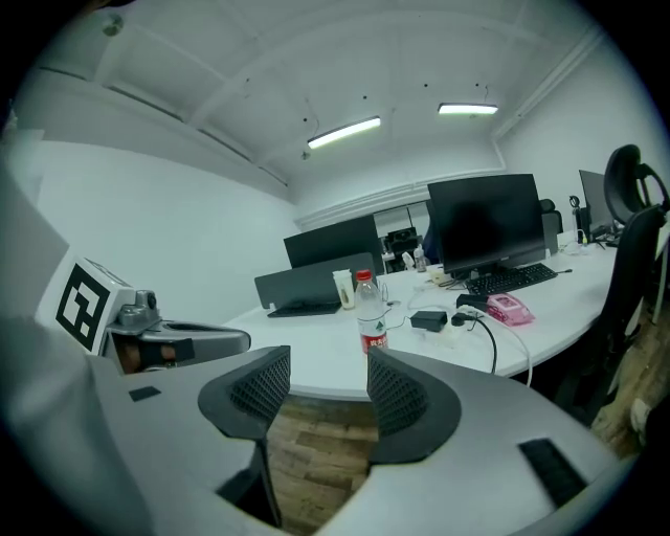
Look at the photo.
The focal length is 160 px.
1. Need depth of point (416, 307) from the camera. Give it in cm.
59.3 centimetres
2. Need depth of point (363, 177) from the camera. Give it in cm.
302.6 centimetres
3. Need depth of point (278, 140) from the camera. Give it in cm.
229.8 centimetres
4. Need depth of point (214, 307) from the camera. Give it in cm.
147.6 centimetres
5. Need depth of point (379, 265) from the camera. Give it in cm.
93.5 centimetres
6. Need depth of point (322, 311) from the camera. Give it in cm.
78.8 centimetres
